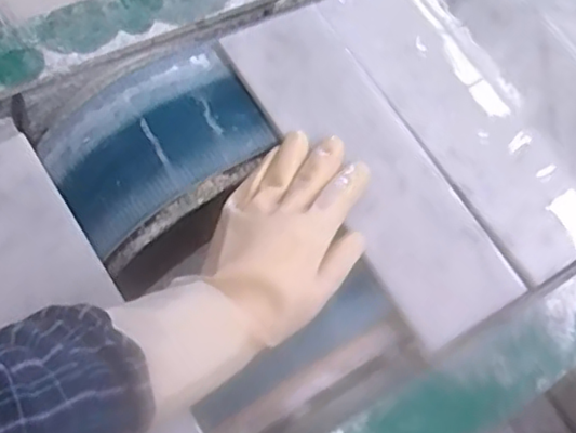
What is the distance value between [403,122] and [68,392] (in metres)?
0.369

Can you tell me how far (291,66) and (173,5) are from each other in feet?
0.439

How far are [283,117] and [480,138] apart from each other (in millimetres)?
170

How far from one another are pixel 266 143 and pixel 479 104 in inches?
7.67

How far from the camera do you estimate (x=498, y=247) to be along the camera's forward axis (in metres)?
0.576

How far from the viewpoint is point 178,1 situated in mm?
648

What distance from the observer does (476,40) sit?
26.08 inches

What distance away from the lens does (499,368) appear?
55.0 cm

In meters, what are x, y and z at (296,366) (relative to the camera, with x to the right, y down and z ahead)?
(0.006, 0.109, 0.522)

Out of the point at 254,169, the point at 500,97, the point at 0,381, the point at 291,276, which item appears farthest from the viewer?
the point at 500,97

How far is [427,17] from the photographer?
2.151 feet

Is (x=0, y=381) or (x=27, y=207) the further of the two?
(x=27, y=207)

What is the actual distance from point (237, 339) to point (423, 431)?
16.9cm

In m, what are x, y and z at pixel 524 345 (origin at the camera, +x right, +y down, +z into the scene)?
(0.183, 0.101, 0.570)

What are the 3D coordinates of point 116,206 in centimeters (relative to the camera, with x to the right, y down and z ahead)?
(-13.6, -0.8, 55.8)

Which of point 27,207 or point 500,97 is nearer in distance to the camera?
point 27,207

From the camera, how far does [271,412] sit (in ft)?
1.697

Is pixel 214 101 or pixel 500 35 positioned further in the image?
pixel 500 35

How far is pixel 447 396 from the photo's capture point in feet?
1.739

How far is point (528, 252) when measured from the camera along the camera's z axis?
0.583 metres

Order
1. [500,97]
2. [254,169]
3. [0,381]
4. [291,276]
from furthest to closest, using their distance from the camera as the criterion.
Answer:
[500,97], [254,169], [291,276], [0,381]

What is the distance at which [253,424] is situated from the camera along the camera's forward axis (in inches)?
20.34

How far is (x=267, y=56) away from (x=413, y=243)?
0.196 meters
